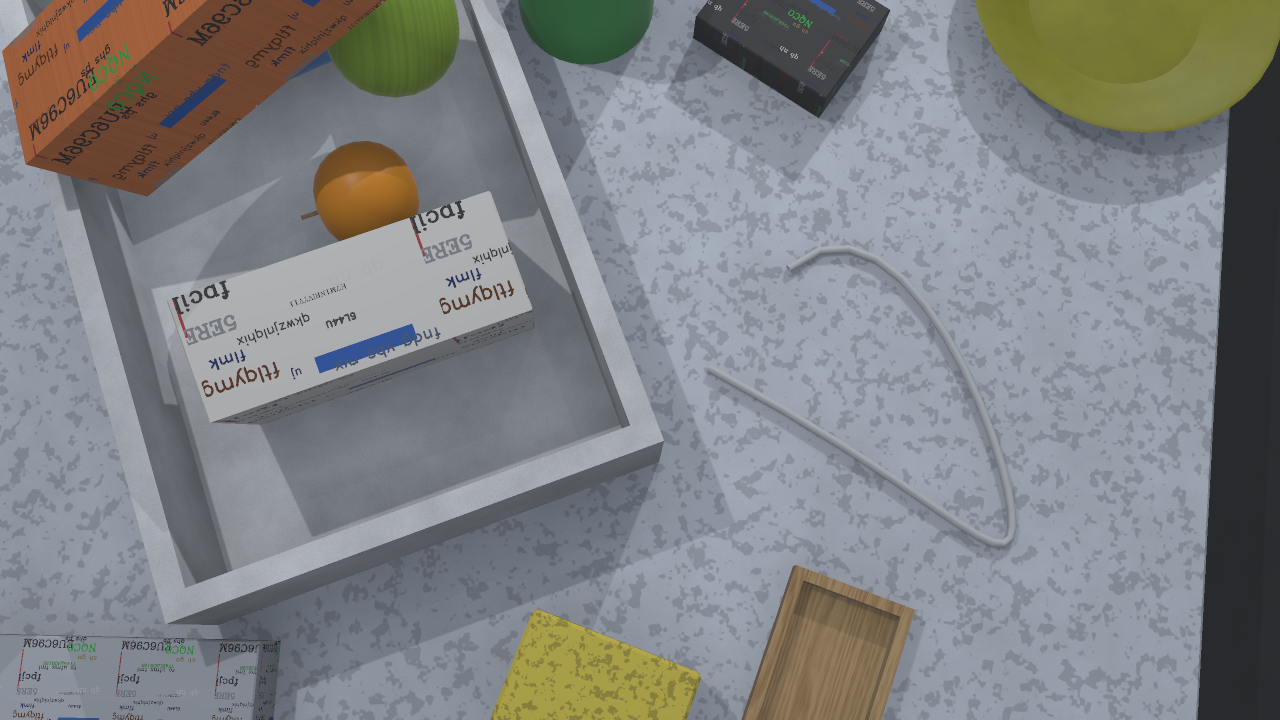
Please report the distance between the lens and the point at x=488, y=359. 66.3 cm
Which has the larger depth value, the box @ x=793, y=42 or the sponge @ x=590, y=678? the box
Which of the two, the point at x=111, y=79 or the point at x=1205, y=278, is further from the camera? the point at x=1205, y=278
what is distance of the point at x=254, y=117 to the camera 69.6 cm
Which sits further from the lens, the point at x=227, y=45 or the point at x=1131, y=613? the point at x=1131, y=613
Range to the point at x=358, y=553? 56.6 cm
